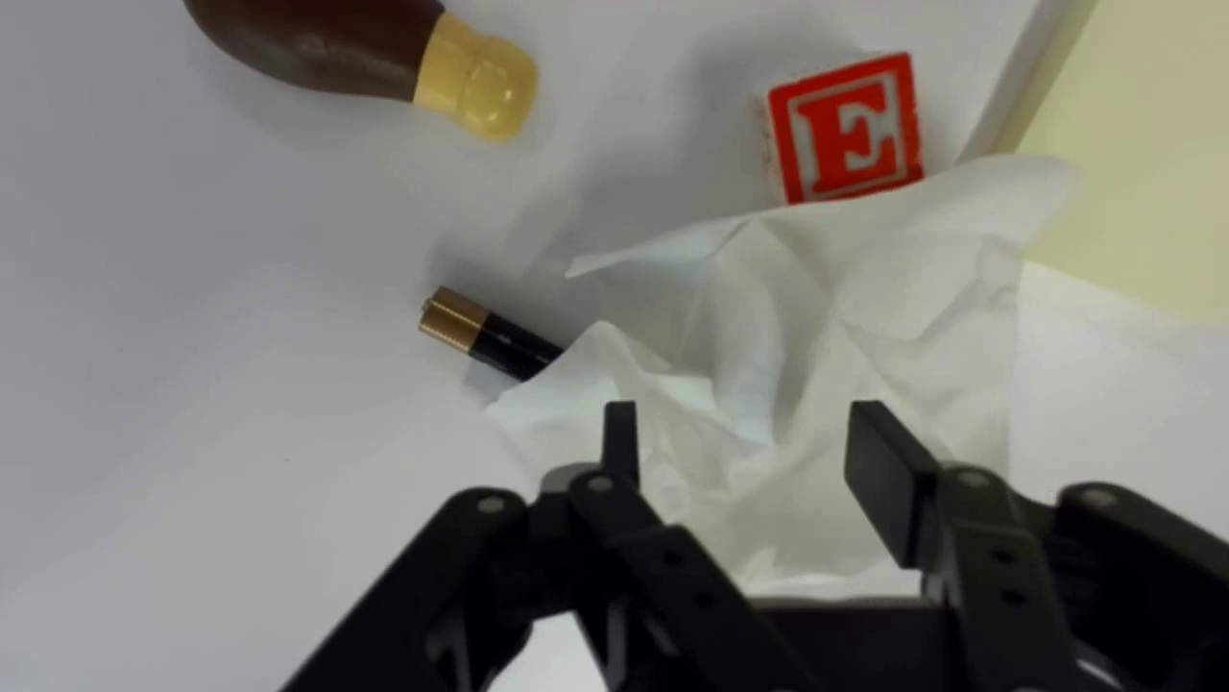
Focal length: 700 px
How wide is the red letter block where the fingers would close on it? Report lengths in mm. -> Maybe 30 millimeters.
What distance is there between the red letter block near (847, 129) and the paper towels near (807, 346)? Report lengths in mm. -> The distance is about 50 millimeters.
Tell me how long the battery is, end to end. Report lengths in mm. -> 37 millimeters.
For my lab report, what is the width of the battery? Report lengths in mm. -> roughly 14 millimeters
